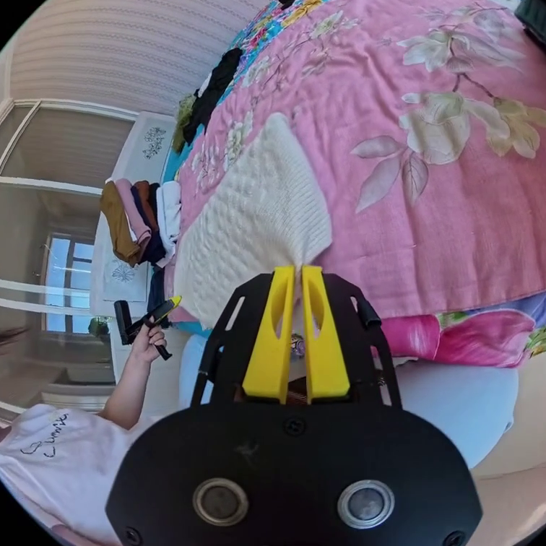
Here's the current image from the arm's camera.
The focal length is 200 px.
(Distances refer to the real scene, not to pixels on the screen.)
What distance separates the point at (151, 128) from the point at (146, 155)? Don't use digits. Answer: three hundred thirty-five millimetres
How far is the point at (135, 168) from me, looking through this camera? Don't use digits. Answer: one thousand four hundred forty-four millimetres
How far off is the point at (151, 128) from whoever took this picture? Don't use digits. Answer: one thousand four hundred ninety-six millimetres
How far does the point at (471, 200) lie from the point of view of this shot? Don't use digits. Answer: one hundred five millimetres
distance the point at (399, 240) and the point at (254, 397)
Don't use digits. Answer: one hundred seventy-one millimetres
What's the distance from my viewpoint to the point at (399, 240)? Don't use digits. Answer: one hundred fifty-nine millimetres
How far away does the point at (214, 167) sit from the point where this was shot? Don't use digits. Answer: five hundred ninety-four millimetres
